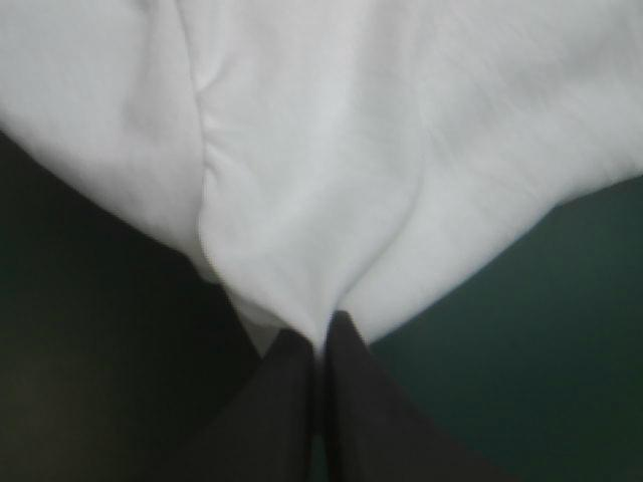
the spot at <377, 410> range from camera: 76 mm
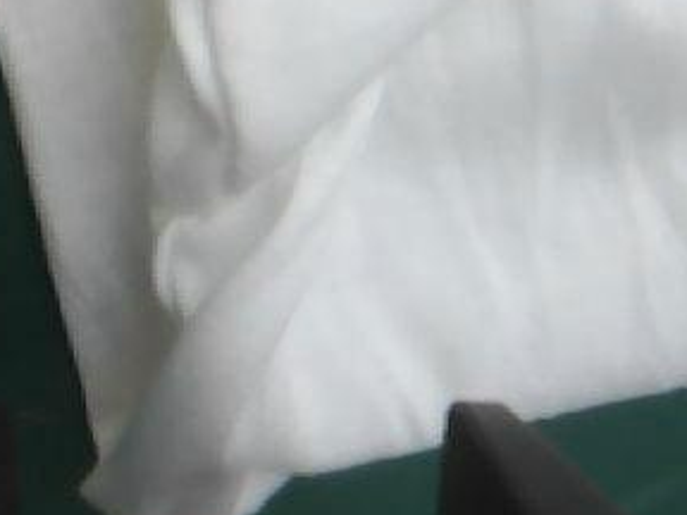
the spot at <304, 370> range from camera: 173 mm
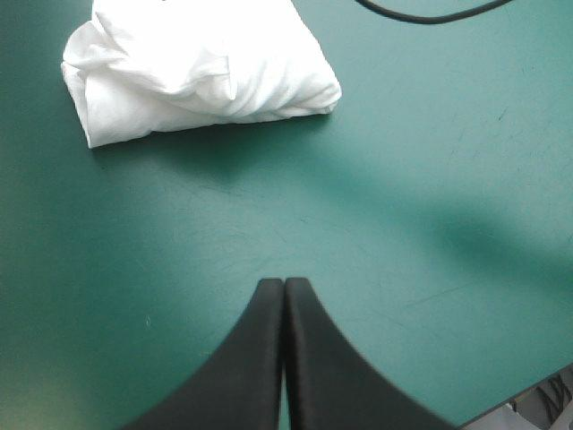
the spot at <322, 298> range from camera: 364 mm
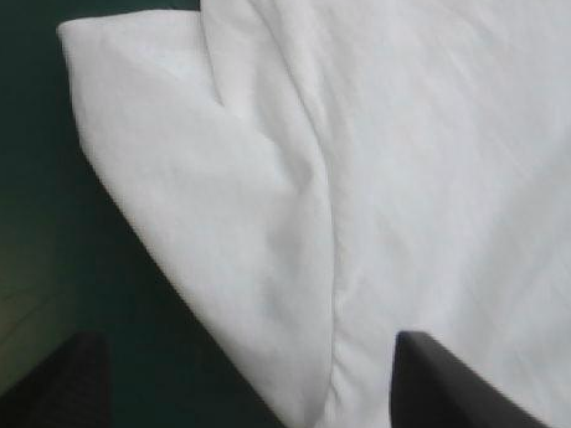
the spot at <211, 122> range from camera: 222 mm
